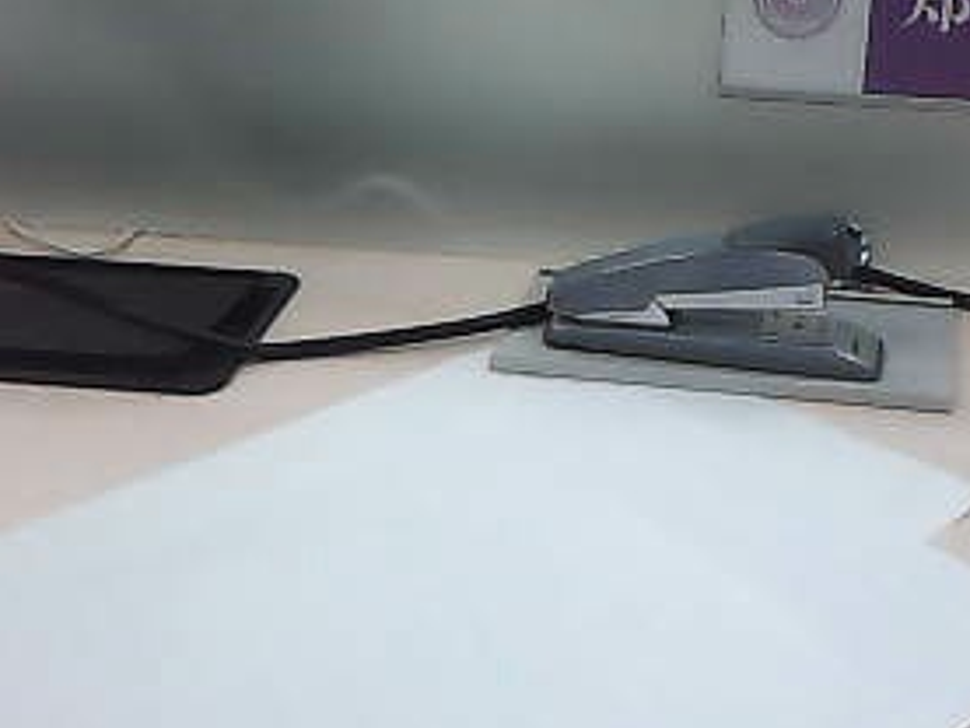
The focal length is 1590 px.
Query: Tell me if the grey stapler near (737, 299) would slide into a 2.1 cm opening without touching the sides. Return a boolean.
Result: False
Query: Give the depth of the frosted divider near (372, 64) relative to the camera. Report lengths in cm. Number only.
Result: 69.8
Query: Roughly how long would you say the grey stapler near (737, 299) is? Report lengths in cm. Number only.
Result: 10.9
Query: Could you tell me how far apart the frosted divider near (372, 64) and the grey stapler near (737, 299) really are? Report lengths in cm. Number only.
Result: 20.4
